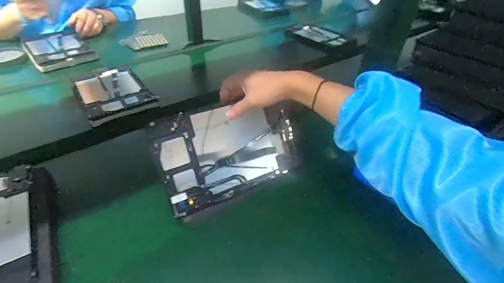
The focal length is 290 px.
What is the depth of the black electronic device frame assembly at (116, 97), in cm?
71.6
